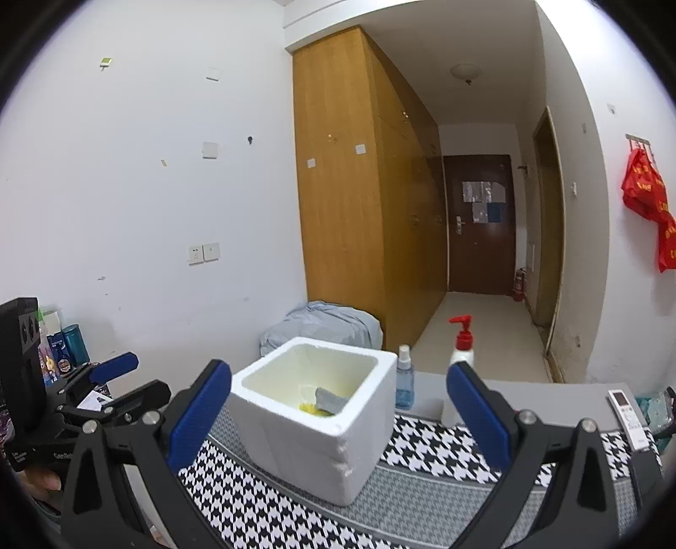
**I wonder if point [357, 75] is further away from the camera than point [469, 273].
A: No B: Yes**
A: No

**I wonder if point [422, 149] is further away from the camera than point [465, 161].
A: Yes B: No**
B: No

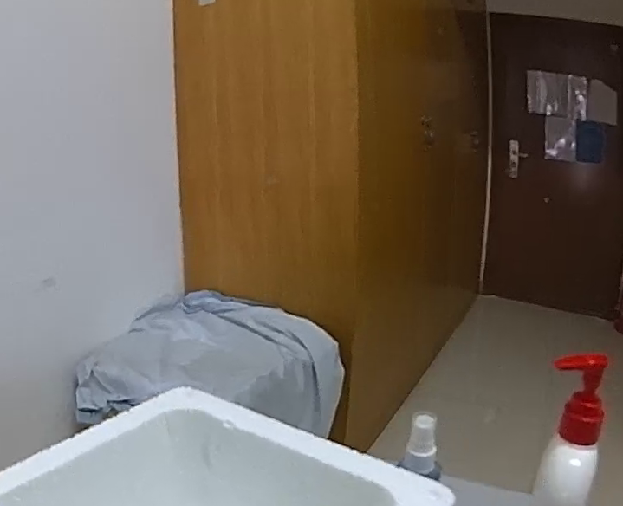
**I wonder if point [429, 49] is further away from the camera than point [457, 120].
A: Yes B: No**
B: No

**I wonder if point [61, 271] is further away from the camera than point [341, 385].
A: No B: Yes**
A: No

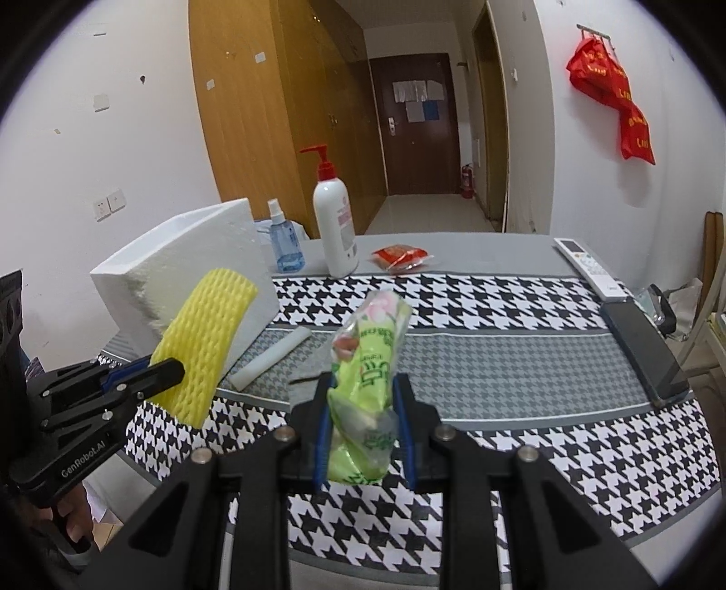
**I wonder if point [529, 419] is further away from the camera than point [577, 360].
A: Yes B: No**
B: No

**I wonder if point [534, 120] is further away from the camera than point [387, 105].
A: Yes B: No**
B: No

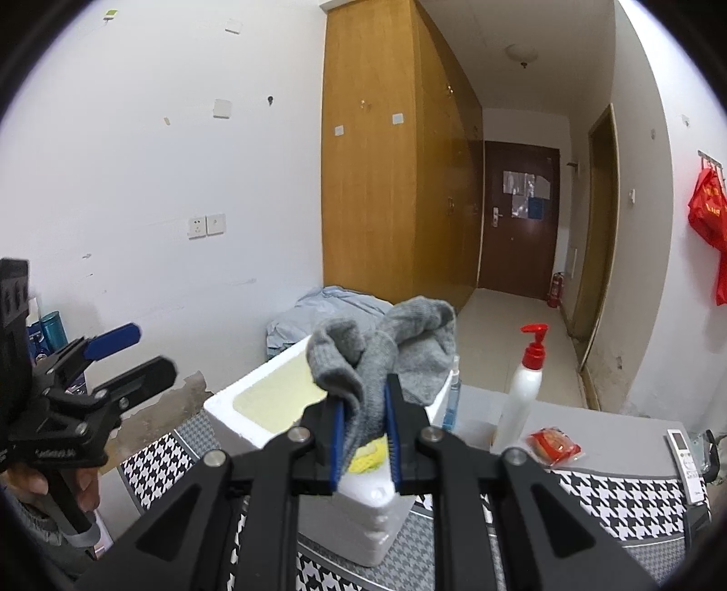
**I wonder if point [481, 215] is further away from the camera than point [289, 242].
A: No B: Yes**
B: Yes

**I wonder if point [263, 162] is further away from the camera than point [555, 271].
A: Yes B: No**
B: No

